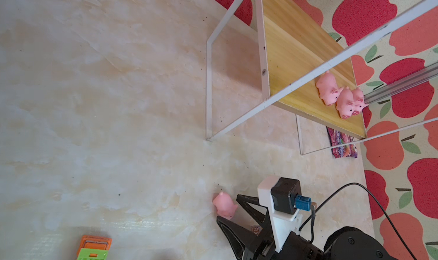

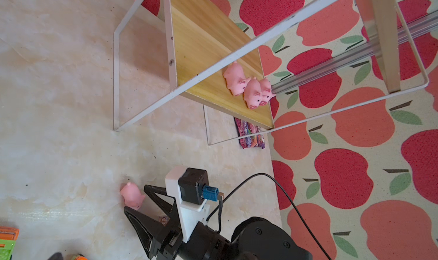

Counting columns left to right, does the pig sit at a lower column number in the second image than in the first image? Yes.
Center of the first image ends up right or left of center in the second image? Left.
